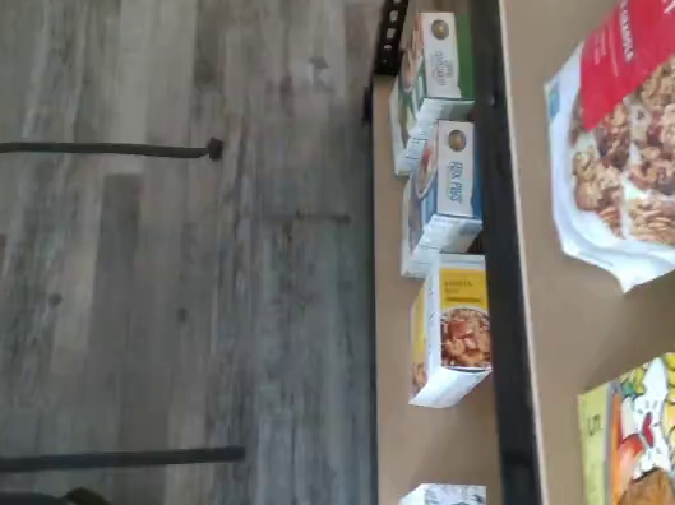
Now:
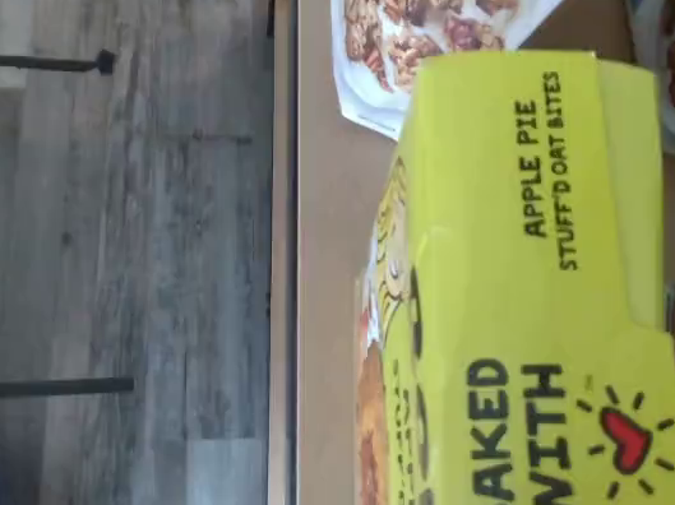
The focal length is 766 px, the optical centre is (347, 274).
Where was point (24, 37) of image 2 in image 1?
[141, 127]
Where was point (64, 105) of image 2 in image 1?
[178, 189]
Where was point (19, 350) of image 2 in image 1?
[140, 420]
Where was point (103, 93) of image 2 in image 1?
[214, 177]
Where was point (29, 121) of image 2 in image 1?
[147, 204]
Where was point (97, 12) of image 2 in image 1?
[207, 102]
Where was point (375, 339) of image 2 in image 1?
[661, 468]
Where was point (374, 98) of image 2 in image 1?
[602, 241]
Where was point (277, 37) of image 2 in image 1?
[376, 125]
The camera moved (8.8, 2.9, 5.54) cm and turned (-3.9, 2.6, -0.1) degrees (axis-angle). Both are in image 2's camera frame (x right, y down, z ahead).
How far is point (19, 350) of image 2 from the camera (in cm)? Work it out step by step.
Match in image 1: (140, 420)
Lens distortion: small
With the camera's turn undone = (140, 420) rotated by (3.9, -2.6, 0.1) degrees = (104, 368)
Shift in x = 104 - 19 = 85 px
Pixels from centre = 104 - 347 = -243 px
Depth = (focal length * move right - pixels from centre * move ahead) / shift = (766 * 8.8 - (-243) * 5.54) / 85 = (6740.8 - (-1346.22)) / 85 = 8087.02 / 85 = 95.1 cm
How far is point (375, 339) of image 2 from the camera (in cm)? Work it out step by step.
Match in image 1: (661, 468)
Lens distortion: small
With the camera's turn undone = (661, 468) rotated by (3.9, -2.6, 0.1) degrees = (617, 411)
Shift in x = 617 - 375 = 242 px
Pixels from centre = 617 - 347 = 270 px
Depth = (focal length * move right - pixels from centre * move ahead) / shift = (766 * 8.8 - 270 * 5.54) / 242 = (6740.8 - 1495.8) / 242 = 5245 / 242 = 21.7 cm
